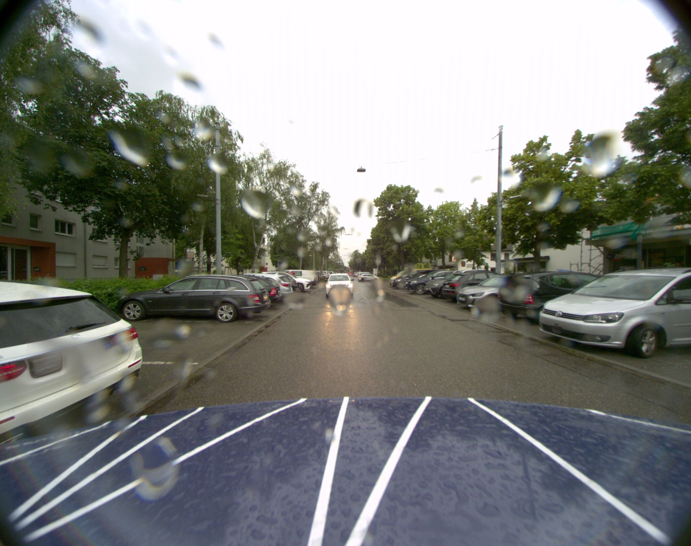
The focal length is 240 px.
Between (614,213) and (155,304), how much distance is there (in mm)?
18400

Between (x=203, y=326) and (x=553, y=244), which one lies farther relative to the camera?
(x=553, y=244)

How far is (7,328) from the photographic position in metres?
2.30

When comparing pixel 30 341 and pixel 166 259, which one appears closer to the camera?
pixel 30 341

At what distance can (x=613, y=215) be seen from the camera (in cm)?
1087

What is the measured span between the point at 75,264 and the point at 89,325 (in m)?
28.7

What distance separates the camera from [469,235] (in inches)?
1080

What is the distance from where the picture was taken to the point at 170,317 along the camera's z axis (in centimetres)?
734

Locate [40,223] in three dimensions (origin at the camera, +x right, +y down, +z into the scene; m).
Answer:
(-23.31, -3.99, 18.44)

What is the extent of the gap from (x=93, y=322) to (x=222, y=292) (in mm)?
4955

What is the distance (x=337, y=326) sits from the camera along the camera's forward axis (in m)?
7.54

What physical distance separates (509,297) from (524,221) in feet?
38.6

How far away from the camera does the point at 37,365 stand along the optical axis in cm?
203

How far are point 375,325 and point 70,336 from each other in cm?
634

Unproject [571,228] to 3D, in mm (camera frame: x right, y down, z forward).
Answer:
(15884, -3338, 17167)

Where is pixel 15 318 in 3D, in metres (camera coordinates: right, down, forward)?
(-2.85, 0.37, 2.09)

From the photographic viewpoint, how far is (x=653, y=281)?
5.01m

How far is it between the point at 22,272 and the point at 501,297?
26.3 metres

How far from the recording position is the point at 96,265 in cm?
2397

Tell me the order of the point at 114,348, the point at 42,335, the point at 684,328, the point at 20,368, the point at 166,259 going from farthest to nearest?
the point at 166,259
the point at 684,328
the point at 114,348
the point at 42,335
the point at 20,368

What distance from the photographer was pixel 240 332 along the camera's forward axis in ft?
22.7

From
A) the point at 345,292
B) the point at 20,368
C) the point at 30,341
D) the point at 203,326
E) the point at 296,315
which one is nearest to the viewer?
the point at 20,368
